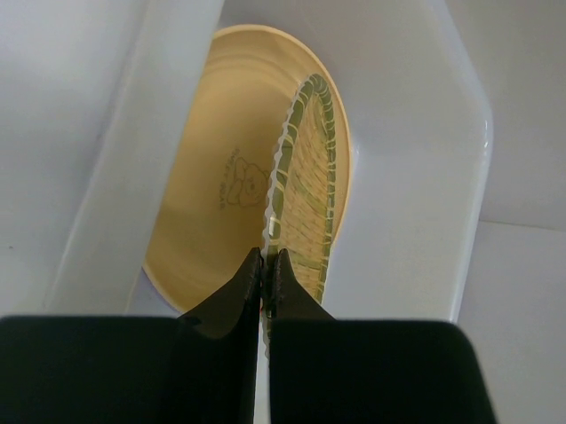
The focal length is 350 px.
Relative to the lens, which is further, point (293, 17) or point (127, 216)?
point (293, 17)

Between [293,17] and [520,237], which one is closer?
[293,17]

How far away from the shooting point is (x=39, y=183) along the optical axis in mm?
177

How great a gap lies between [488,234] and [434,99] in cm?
51.1

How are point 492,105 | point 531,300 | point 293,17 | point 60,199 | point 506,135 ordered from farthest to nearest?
1. point 531,300
2. point 506,135
3. point 492,105
4. point 293,17
5. point 60,199

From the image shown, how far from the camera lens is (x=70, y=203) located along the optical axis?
18.8 cm

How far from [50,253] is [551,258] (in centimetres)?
73.6

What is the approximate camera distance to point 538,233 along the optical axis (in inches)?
24.82

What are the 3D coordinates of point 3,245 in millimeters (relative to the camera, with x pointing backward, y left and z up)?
(-169, 137, -16)

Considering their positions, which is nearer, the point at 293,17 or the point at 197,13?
the point at 197,13

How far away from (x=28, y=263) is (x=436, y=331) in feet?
0.672

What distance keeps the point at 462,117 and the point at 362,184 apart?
0.114 m

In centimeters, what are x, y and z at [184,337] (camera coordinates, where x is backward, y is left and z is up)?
(-3.8, 1.1, -1.4)

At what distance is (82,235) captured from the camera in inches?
3.39

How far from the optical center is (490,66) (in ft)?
0.839

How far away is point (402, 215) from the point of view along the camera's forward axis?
0.336m

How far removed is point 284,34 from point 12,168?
17.2cm

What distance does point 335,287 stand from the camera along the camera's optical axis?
1.165ft

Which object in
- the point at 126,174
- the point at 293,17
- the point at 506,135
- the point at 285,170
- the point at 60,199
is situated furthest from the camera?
the point at 506,135

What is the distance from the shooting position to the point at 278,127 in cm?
25.2

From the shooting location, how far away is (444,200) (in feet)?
1.039

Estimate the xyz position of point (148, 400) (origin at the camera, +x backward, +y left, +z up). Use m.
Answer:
(-0.030, 0.012, -0.016)

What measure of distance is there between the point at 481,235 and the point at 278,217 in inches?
26.79
